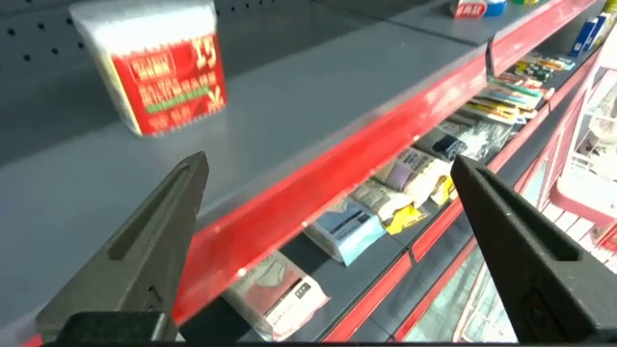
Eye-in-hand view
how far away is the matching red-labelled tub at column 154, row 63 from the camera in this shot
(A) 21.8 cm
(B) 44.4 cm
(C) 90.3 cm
(A)

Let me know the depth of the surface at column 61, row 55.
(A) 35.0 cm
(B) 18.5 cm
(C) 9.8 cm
(A)

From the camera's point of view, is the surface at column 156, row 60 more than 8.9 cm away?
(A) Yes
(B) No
(A)

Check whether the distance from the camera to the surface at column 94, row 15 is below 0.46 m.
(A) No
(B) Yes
(B)

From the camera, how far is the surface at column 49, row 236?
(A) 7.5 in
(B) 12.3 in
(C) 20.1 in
(A)

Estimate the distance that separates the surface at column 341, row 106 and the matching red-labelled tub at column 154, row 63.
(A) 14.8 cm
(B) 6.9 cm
(A)

